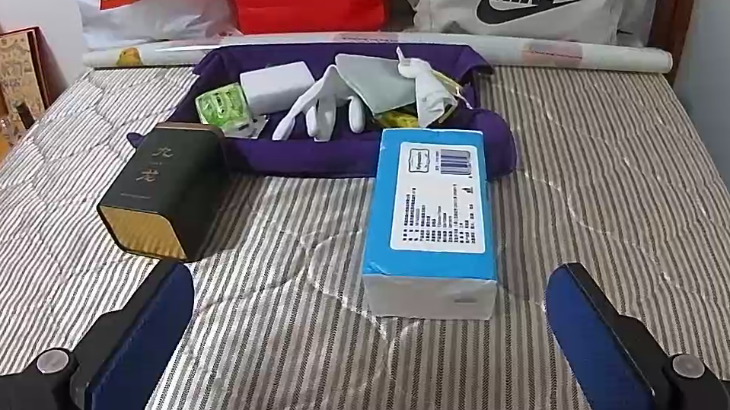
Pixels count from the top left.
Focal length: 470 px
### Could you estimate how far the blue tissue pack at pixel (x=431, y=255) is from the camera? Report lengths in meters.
Maybe 0.301 m.

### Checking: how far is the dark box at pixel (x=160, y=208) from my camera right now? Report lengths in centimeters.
Somewhere near 34.1 cm.

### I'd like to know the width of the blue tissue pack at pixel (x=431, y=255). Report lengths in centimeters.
Something like 8.7 cm.

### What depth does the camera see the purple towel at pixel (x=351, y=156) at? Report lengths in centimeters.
43.5 cm from the camera.

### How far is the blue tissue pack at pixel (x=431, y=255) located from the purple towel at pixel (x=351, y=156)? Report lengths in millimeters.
It comes to 158 mm.

